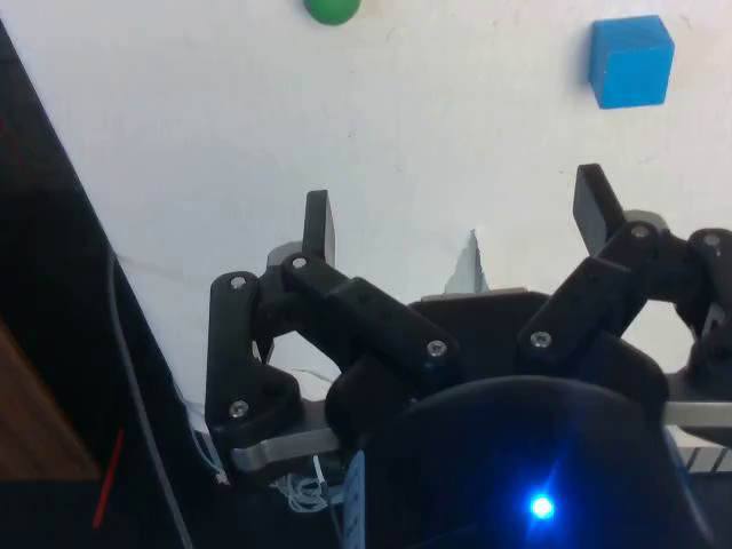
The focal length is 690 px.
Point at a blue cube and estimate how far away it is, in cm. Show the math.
Location: (629, 61)
Opposite edges: (587, 65), (672, 58)
Apparent size = √((672 − 587)² + (65 − 58)²) = 85 px
Actual size ≈ 6.8 cm
Depth = focal length × actual size ÷ apparent size = 690 × 6.8 ÷ 85 = 55.2 cm
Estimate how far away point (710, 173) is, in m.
0.647
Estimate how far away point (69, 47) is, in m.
0.566
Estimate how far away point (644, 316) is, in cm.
79.2
